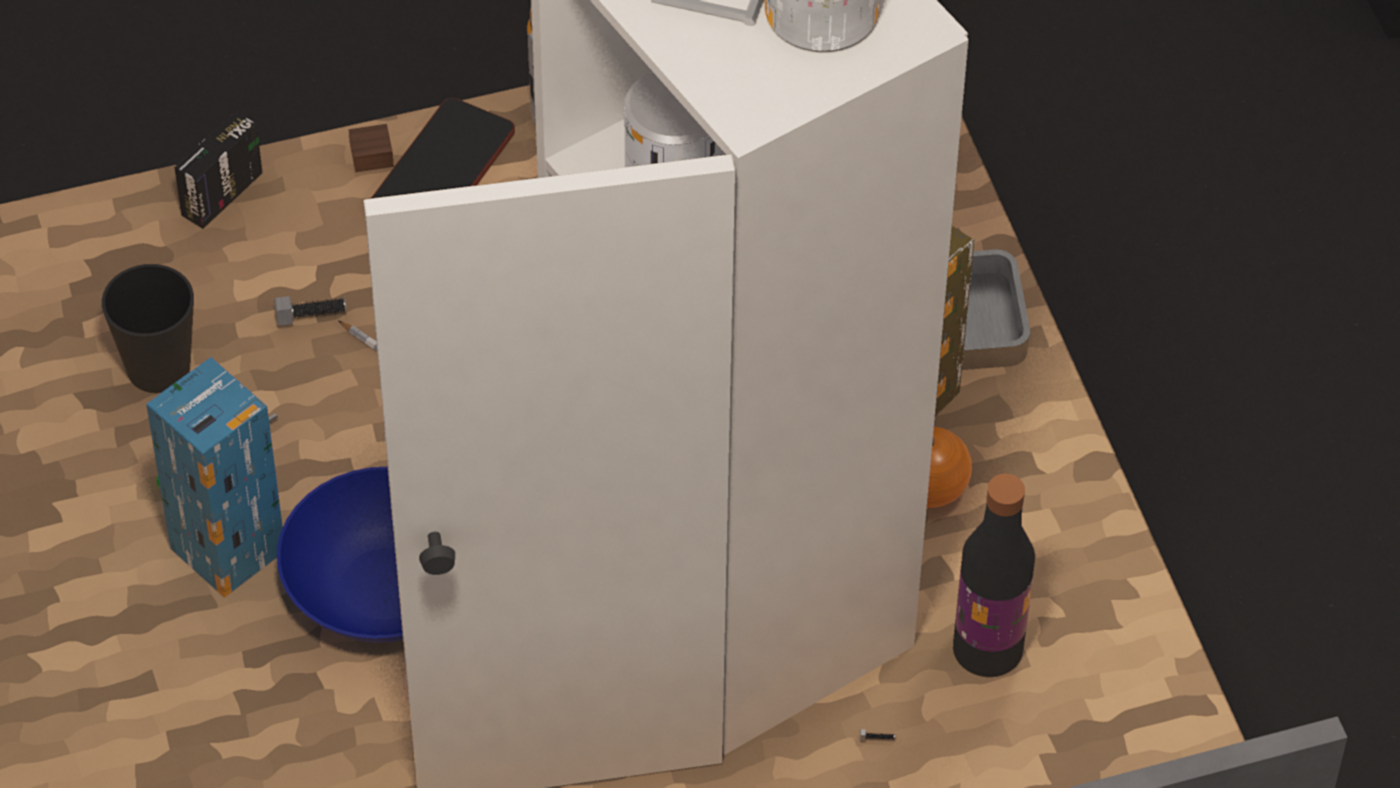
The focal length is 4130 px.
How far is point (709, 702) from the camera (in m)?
3.339
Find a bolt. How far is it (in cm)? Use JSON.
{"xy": [299, 310], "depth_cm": 368.1}
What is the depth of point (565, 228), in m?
2.826
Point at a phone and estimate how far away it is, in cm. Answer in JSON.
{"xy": [449, 151], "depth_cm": 380.5}
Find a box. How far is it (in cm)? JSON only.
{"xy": [216, 475], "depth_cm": 338.5}
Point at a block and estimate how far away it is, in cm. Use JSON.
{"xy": [371, 148], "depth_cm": 378.8}
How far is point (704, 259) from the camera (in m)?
2.879
